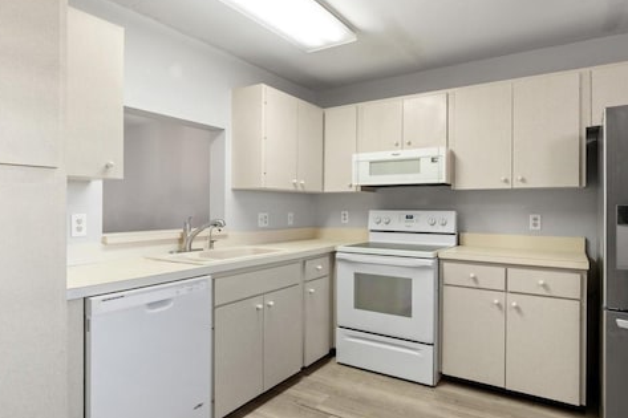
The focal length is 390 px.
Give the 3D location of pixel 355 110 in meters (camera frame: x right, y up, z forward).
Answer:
(0.36, 0.85, 3.33)

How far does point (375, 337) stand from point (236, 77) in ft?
7.39

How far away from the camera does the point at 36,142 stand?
1.38 meters

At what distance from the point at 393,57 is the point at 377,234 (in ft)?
4.85

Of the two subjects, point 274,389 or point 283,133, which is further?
point 283,133

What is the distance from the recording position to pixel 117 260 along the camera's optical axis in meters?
2.26

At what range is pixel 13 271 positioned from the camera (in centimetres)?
134

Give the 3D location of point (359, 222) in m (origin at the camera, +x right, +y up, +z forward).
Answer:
(0.43, -0.12, 3.67)

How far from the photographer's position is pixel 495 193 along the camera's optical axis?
3020 mm

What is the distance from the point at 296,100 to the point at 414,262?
5.37 feet

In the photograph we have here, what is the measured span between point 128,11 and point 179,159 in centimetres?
102

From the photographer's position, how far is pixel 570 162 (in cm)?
247

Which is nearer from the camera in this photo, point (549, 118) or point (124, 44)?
point (124, 44)

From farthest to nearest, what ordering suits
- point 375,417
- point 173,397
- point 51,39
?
point 375,417 > point 173,397 > point 51,39

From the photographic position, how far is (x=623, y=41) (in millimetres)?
2576

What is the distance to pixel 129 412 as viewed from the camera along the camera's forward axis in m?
1.66

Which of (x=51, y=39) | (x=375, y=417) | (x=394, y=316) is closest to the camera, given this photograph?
(x=51, y=39)

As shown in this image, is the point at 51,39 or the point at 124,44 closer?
the point at 51,39

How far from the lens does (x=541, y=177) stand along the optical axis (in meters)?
2.56

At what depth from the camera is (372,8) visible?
227 centimetres

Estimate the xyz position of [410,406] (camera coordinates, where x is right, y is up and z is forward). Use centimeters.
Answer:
(59, -119, 236)

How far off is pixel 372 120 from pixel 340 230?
1.12 m

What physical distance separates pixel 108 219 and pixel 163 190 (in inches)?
19.6
